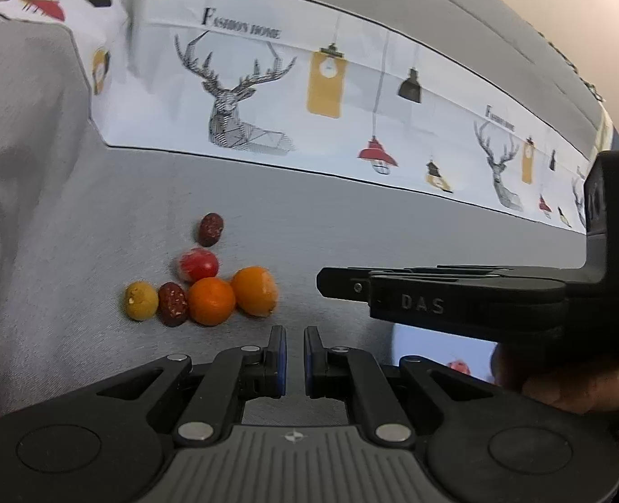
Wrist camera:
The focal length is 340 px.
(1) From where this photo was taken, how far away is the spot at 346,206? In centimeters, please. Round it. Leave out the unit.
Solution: 43
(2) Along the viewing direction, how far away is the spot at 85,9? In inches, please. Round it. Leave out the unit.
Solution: 11
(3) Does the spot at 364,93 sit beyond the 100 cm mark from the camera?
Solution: Nope.
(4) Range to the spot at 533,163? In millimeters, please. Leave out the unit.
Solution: 775
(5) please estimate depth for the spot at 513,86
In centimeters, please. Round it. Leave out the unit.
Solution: 65
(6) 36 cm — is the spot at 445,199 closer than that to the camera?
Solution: Nope.
